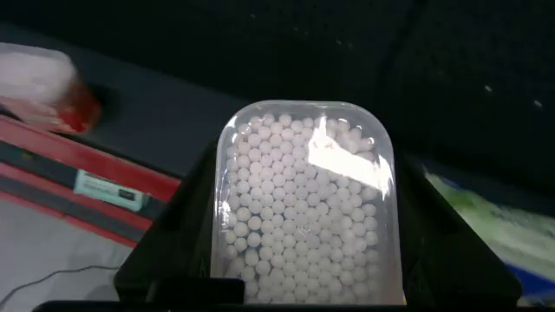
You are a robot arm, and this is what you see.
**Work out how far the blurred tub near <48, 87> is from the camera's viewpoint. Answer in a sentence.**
Measured from the camera, the blurred tub near <48, 87> is 295 mm away.

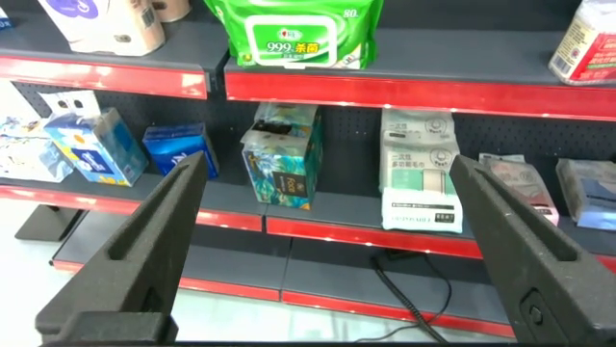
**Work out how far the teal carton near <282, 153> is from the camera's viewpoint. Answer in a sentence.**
Measured from the camera, the teal carton near <282, 153> is 619 mm away.

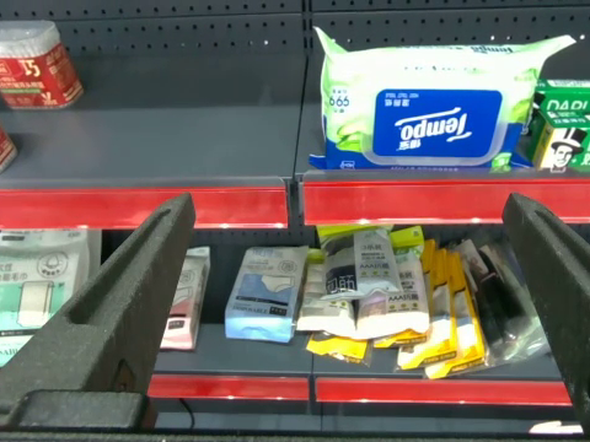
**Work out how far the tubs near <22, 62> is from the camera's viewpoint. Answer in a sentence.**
Measured from the camera, the tubs near <22, 62> is 455 mm away.

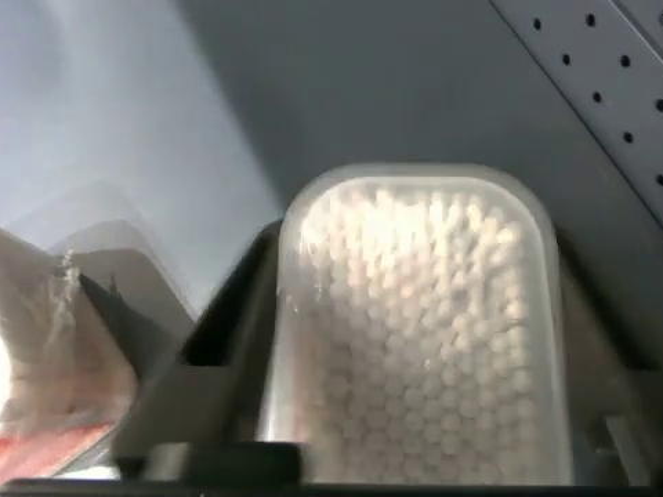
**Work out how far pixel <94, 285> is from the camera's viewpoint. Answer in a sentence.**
Measured from the camera, pixel <94, 285> is 212 mm away.

